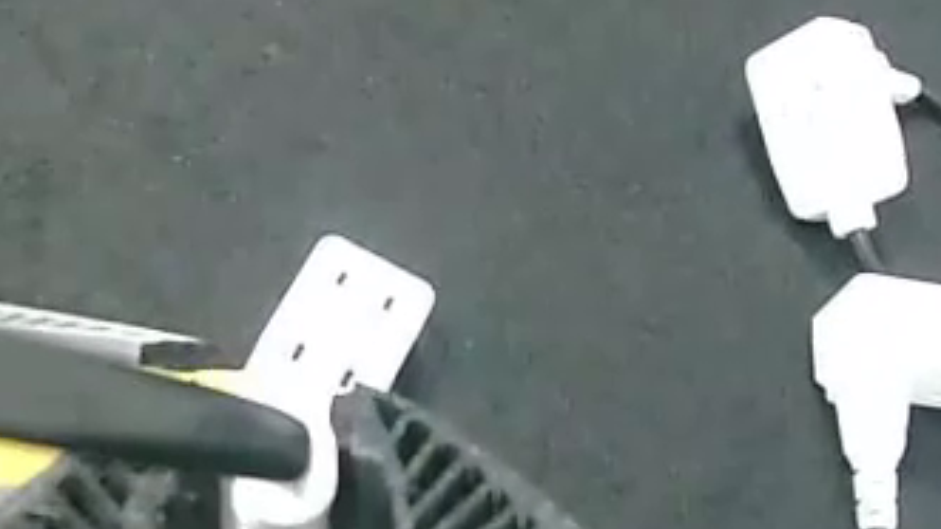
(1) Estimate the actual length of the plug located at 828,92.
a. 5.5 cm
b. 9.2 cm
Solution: a. 5.5 cm
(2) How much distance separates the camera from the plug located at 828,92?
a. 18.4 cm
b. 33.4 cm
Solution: b. 33.4 cm
